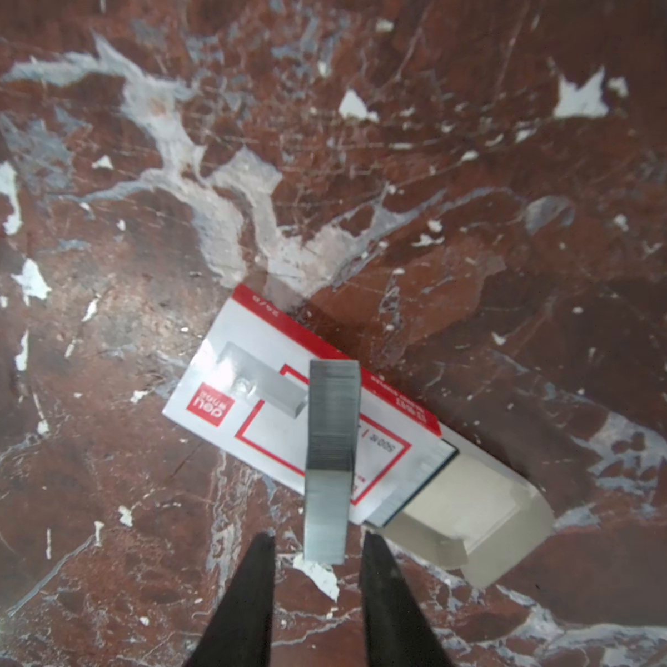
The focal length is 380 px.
To touch the staples near (328, 456), the robot must shift its gripper 0.2 inches right, 0.8 inches up and 0.4 inches forward.
